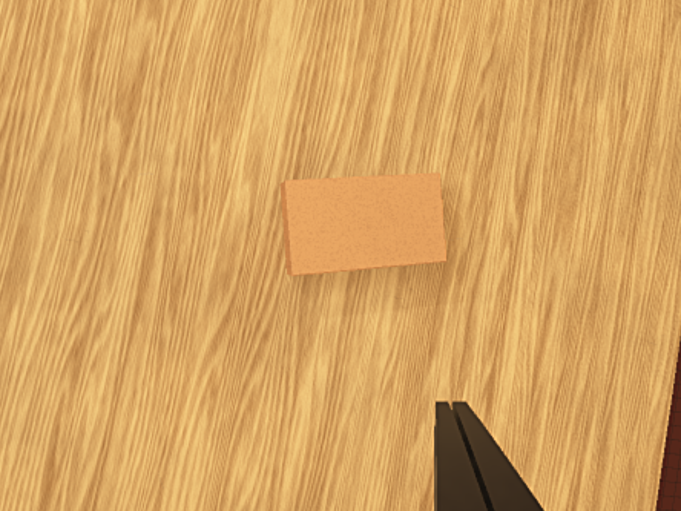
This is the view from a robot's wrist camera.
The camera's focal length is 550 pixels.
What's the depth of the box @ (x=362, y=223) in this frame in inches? Approx. 12.2 inches
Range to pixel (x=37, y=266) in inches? Approx. 11.7 inches
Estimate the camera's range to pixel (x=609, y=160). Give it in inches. Approx. 14.7 inches
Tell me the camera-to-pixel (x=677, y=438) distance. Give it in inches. Approx. 55.0 inches
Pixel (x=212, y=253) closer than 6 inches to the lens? No
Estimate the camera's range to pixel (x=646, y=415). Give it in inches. Approx. 15.1 inches
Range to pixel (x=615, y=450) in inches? Approx. 14.9 inches
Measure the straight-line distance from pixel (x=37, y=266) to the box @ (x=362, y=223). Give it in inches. Approx. 6.9 inches
